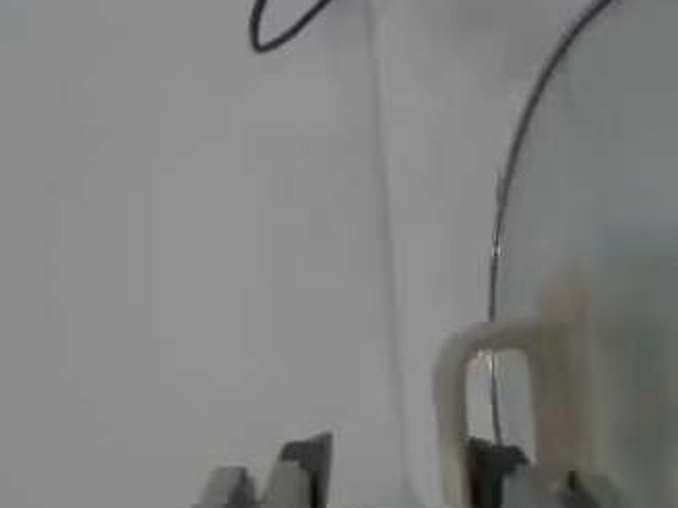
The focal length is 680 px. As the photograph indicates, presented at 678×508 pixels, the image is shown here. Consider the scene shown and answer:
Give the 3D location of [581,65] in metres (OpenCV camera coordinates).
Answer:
(0.086, -0.067, 0.242)

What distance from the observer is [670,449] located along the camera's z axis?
20.6 centimetres

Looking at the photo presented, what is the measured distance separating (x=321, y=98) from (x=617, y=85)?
1.368ft

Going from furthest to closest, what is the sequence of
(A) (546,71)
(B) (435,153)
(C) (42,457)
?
(C) (42,457), (B) (435,153), (A) (546,71)

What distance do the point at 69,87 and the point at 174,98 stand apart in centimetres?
8.5

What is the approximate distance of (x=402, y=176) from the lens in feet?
1.792

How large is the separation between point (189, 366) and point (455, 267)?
0.934 feet

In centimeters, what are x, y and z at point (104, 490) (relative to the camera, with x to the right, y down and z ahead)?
(-20.4, 20.6, 58.7)

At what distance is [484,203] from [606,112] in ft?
0.455

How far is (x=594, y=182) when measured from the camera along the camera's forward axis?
0.785 feet

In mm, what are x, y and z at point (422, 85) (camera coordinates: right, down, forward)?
(58, -114, 469)

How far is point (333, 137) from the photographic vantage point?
0.616 meters

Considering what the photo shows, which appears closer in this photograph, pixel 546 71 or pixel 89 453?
pixel 546 71

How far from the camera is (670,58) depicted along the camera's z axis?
19.3 cm

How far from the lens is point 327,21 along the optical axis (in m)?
0.616

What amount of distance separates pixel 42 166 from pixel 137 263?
4.34 inches

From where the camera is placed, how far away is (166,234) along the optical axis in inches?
23.49

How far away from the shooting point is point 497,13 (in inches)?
12.81

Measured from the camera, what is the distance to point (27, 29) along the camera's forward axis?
57.2cm

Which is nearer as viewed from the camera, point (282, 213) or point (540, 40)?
point (540, 40)

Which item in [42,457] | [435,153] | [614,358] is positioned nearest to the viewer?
[614,358]

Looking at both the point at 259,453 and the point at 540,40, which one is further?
the point at 259,453

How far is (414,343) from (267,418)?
0.514 feet
